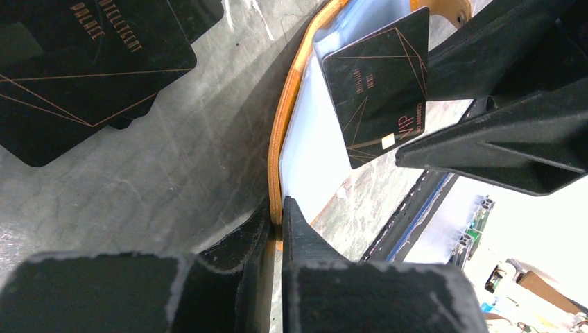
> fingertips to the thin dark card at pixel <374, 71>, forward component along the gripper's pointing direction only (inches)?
1.9 inches or so.
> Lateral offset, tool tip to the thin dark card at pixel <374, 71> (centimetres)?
Looks like 4.5 centimetres right.
